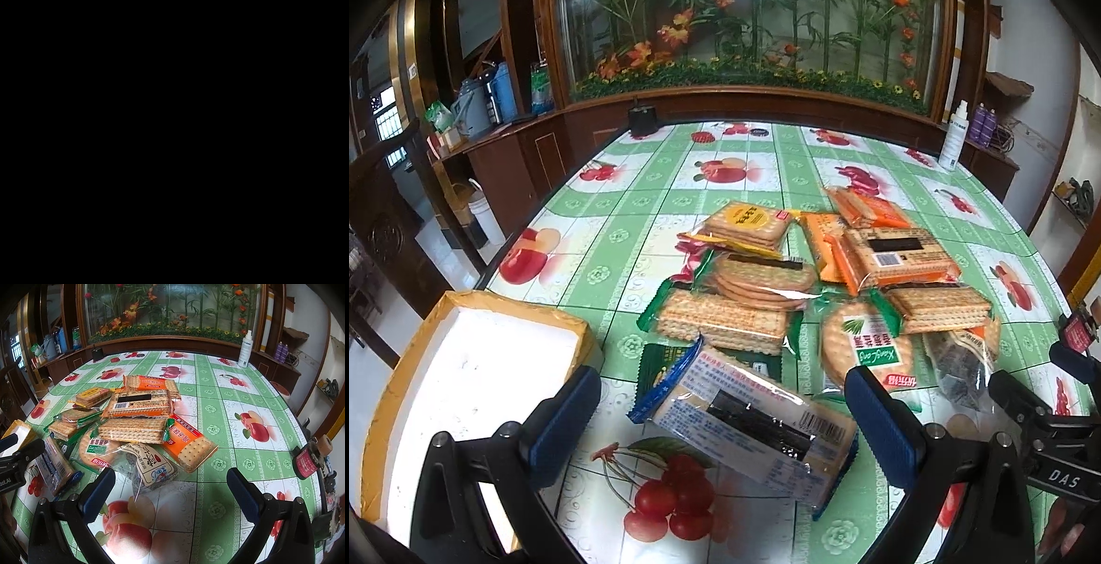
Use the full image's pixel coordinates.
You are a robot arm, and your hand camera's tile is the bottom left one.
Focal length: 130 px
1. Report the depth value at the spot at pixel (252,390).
32 cm
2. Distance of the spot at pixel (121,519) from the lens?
12 cm
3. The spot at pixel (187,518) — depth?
13 cm
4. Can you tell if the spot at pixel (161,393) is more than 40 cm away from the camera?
no
